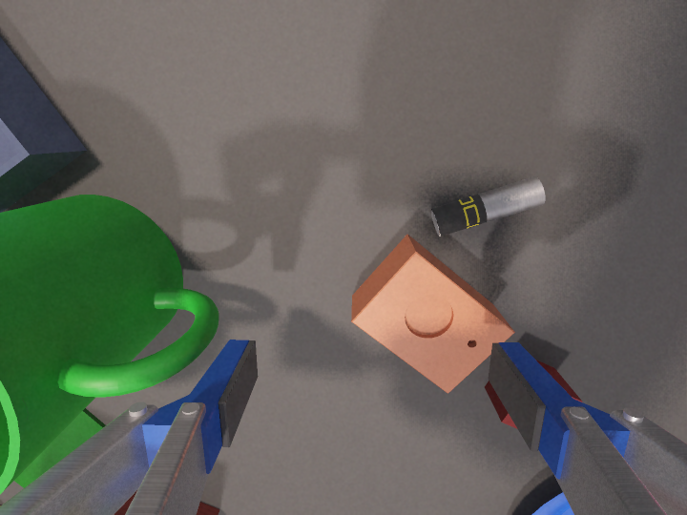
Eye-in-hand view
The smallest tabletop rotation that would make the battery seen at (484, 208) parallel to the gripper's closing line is 19 degrees.
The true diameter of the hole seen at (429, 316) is 1 inch.
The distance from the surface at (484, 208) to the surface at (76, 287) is 7 inches.
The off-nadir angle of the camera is 18 degrees.
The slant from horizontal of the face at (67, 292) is 90 degrees.
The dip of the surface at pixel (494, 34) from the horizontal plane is 0 degrees.
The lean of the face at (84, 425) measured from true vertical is 90 degrees.
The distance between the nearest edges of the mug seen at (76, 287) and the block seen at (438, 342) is 2 inches.
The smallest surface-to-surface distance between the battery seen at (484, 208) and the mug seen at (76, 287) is 4 inches.
